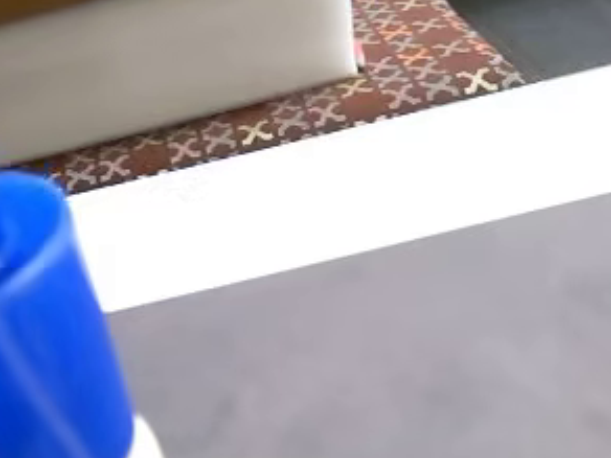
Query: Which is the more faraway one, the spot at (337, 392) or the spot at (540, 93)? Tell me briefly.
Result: My answer is the spot at (540, 93).
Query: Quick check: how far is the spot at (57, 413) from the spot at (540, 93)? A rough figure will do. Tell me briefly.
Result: That's roughly 272 mm.
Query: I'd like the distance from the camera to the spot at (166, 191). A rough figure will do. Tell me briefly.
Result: The depth is 275 mm.
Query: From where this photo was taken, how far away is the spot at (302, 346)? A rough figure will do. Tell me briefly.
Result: Roughly 198 mm.
